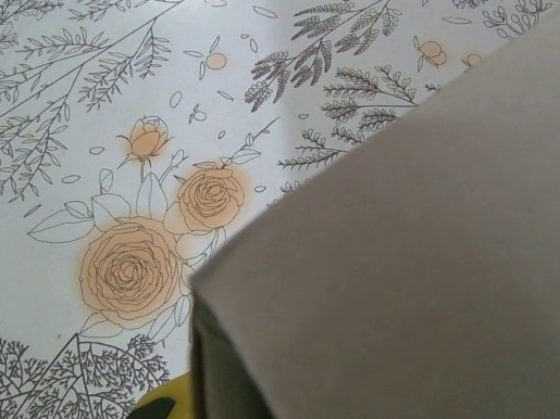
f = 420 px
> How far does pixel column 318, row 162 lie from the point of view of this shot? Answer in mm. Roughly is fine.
approximately 177 millimetres
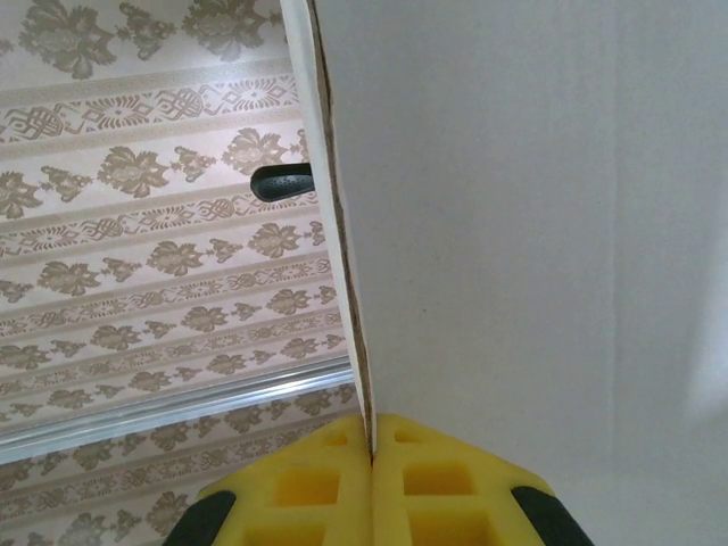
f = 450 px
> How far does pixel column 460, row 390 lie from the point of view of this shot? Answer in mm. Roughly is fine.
approximately 107 millimetres
